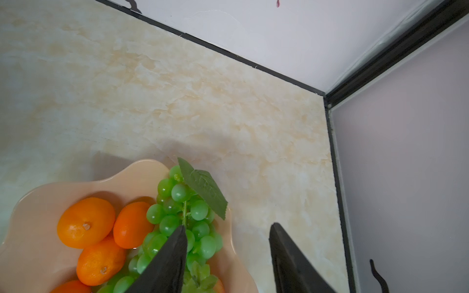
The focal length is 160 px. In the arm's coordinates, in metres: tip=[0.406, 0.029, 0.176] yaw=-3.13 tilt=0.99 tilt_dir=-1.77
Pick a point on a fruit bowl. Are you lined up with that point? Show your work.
Fruit bowl: pixel (38, 263)
Spot straight below the gripper: (204, 236)
Error right in the image ≈ -0.149 m
Error up in the image ≈ -0.023 m
Image right, in the arm's axes = (cos(yaw), sin(yaw)) = (cos(-3.13), sin(-3.13)) = (-1.000, -0.012)
Image up, in the arm's axes = (-sin(yaw), cos(yaw)) = (0.012, -1.000)
Move = error right * image right + error up * image up = -0.149 * (-1.000, -0.012) + (-0.023) * (0.012, -1.000) = (0.149, 0.025) m
New position = tip + move = (0.406, 0.029) + (0.149, 0.025) = (0.555, 0.054) m
Distance to move = sqrt(0.149^2 + 0.025^2) = 0.151 m
Lined up (within 0.02 m)? 0.151 >= 0.02, so no
